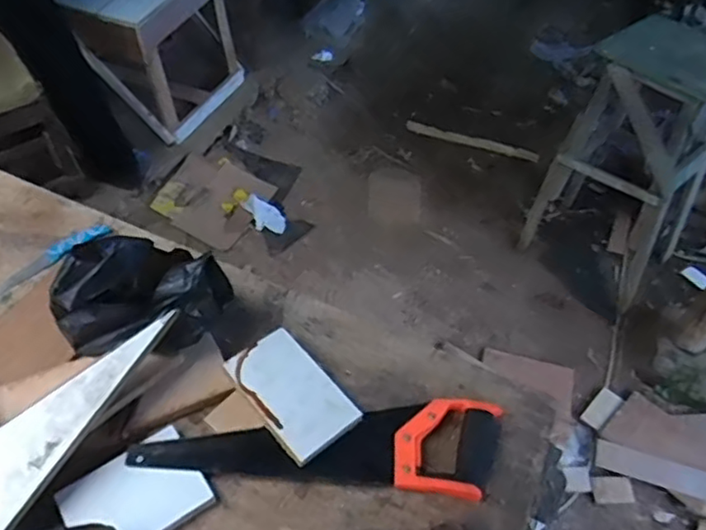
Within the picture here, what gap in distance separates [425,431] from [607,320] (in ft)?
3.940

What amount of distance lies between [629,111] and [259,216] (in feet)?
3.606

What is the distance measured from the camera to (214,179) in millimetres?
2111

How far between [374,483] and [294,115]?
183.6 centimetres

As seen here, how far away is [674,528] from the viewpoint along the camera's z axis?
148.2 cm

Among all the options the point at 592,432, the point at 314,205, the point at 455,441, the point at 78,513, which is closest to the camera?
the point at 78,513

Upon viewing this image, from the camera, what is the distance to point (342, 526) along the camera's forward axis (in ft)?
2.337

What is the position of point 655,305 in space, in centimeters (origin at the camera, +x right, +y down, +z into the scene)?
(86.8, 11.5, 182.7)

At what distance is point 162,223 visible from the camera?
1.994 metres

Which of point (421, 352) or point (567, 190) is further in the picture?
point (567, 190)

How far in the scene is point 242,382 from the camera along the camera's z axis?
0.787 m

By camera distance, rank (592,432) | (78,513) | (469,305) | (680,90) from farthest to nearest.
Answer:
(469,305) → (592,432) → (680,90) → (78,513)

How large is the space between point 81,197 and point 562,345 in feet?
4.890

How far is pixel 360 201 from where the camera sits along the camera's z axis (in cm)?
206.2

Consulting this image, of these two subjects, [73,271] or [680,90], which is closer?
[73,271]

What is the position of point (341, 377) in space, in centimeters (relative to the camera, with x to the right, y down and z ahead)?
(-1.4, 14.6, 82.8)

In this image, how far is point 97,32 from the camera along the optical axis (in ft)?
6.304

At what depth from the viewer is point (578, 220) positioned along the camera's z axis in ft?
6.669

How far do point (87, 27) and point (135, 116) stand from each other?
0.947 ft

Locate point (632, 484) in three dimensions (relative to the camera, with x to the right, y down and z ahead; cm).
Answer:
(67.2, 52.7, 153.1)

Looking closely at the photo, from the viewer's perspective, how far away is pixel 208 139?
217.6cm

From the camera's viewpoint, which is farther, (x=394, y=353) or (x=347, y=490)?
(x=394, y=353)

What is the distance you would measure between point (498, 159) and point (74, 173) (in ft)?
4.462
